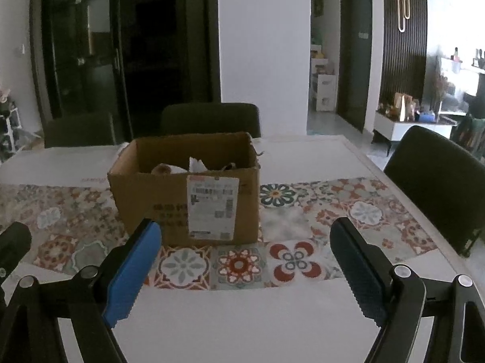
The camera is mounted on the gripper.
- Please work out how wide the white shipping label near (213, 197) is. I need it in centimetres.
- The estimated width of the white shipping label near (213, 197) is 7.4 centimetres.
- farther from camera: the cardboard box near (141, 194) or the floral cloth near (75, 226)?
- Comparing how far the cardboard box near (141, 194) and the floral cloth near (75, 226) are from the camera, the farther is the floral cloth.
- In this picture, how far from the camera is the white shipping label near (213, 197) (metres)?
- The white shipping label near (213, 197) is at a depth of 0.362 metres.
